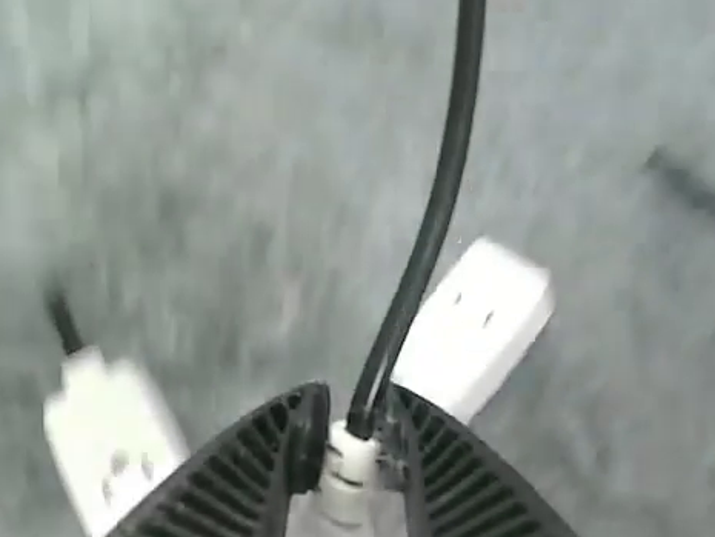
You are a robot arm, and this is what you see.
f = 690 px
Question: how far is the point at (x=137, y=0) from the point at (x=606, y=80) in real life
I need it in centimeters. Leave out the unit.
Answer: 16.4

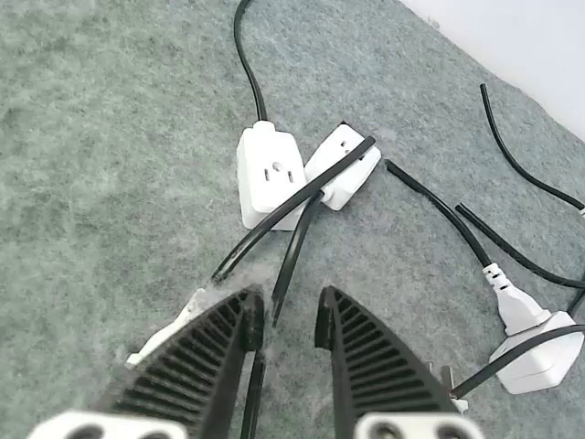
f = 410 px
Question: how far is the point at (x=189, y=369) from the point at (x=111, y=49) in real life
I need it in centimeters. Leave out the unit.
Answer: 19.1

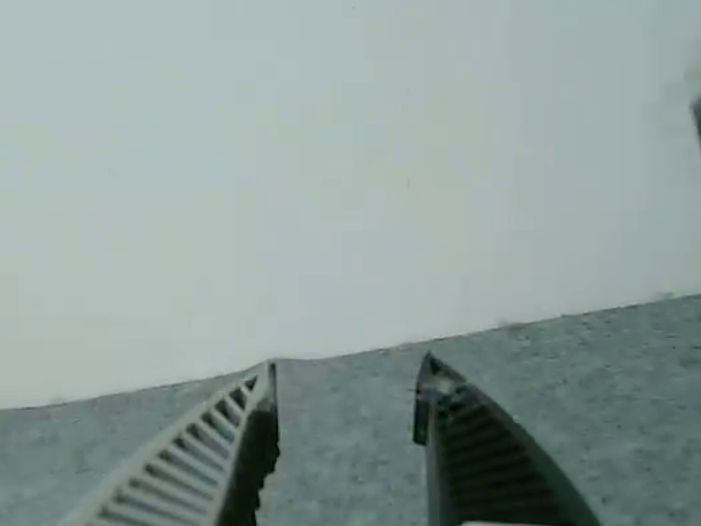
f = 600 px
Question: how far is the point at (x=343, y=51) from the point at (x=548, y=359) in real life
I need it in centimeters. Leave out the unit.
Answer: 25.2

